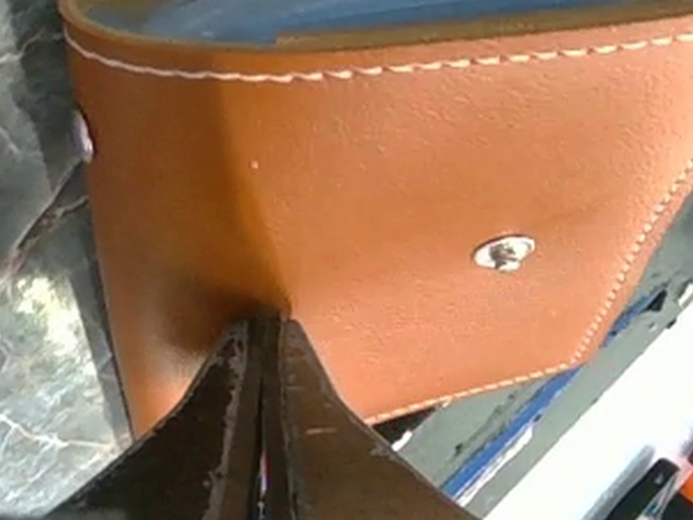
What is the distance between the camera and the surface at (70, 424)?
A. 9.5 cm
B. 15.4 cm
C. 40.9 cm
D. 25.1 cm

B.

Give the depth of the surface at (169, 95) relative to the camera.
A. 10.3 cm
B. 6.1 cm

A.

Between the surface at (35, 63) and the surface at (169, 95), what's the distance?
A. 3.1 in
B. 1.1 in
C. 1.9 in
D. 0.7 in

D.

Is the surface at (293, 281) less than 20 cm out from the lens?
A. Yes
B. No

A.

